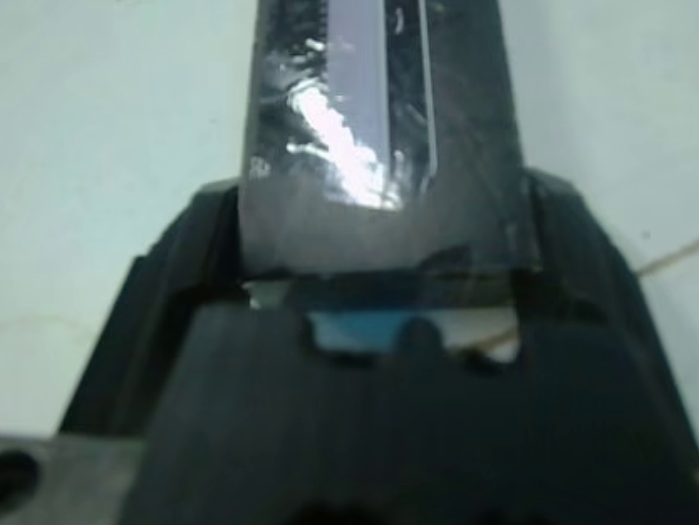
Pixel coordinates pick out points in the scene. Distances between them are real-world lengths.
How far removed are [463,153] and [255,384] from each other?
6.0 cm

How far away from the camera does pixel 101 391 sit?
0.068m

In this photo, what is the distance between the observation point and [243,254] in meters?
0.094

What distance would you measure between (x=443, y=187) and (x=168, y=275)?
1.95 inches

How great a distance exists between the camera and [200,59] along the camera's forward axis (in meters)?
0.148

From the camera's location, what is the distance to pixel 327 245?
3.56 inches

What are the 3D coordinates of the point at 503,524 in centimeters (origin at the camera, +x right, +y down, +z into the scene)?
(1.3, 2.2, 4.2)

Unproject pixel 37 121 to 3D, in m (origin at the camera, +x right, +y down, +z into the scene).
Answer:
(-0.095, -0.043, 0.154)

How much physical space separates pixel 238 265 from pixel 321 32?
5.3 centimetres

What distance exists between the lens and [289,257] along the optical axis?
0.300ft

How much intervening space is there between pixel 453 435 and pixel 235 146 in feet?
0.355

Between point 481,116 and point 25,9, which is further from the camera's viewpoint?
point 25,9

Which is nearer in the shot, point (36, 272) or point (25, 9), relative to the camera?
point (36, 272)

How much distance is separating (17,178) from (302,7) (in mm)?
101

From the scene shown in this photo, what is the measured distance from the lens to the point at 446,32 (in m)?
0.099

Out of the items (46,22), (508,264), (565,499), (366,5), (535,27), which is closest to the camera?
(565,499)

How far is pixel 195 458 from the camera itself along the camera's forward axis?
0.152ft

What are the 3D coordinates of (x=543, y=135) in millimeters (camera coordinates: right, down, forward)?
(48, -32, 118)

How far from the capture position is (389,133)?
3.72 inches

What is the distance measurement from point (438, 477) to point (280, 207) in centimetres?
6.2

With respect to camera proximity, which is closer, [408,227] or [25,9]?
[408,227]

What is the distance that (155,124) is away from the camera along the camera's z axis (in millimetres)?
144

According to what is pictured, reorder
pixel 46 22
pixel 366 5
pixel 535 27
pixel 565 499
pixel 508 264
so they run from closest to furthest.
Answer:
pixel 565 499 < pixel 508 264 < pixel 366 5 < pixel 535 27 < pixel 46 22
